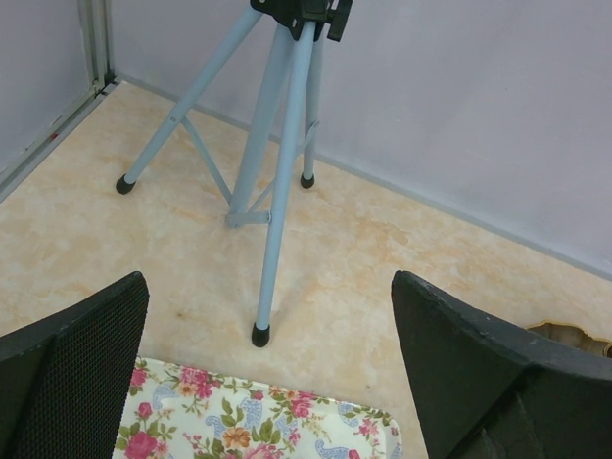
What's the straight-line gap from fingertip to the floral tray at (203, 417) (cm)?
29.7 centimeters away.
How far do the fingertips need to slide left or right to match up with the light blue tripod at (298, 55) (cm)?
Looks like 2.0 centimeters right.
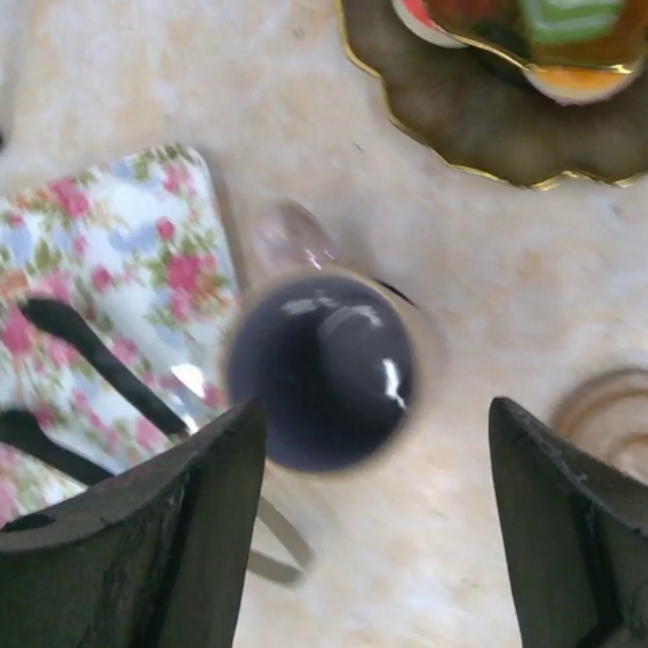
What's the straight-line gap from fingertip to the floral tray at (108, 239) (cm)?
30.0 centimeters away.
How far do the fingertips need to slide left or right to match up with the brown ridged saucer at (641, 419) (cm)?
Looks like 14.0 centimeters right.
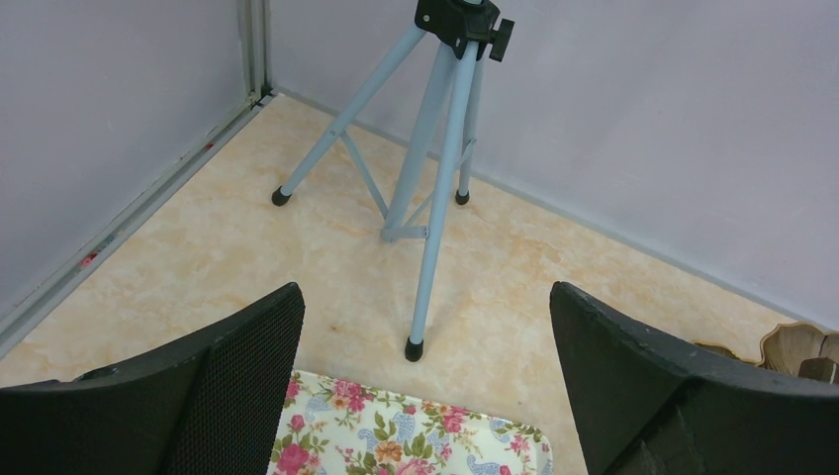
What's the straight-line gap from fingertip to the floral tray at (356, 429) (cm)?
30.3 centimeters away.
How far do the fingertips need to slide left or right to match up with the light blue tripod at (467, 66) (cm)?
Looks like 2.8 centimeters right.
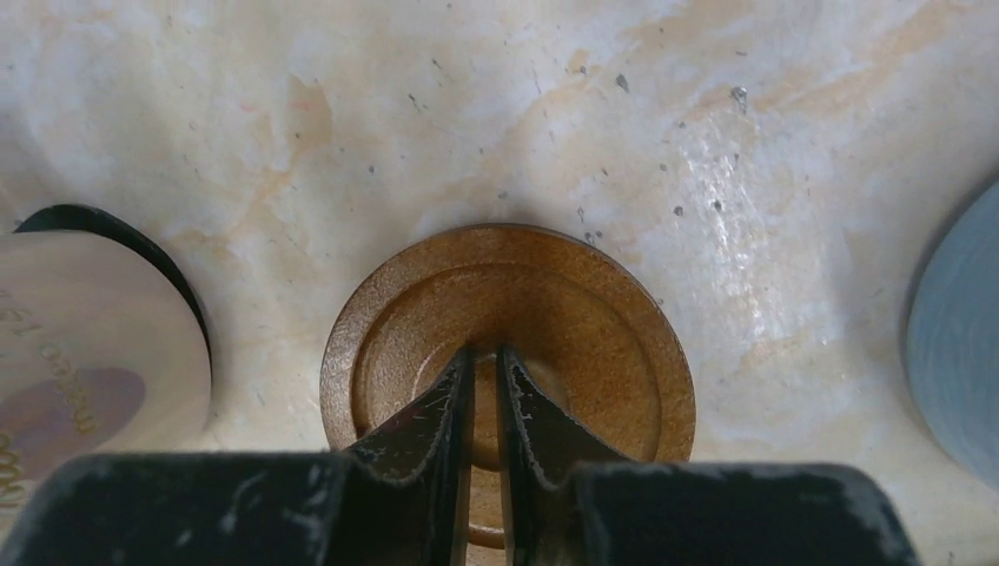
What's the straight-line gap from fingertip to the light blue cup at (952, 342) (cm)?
11.8 centimeters away.
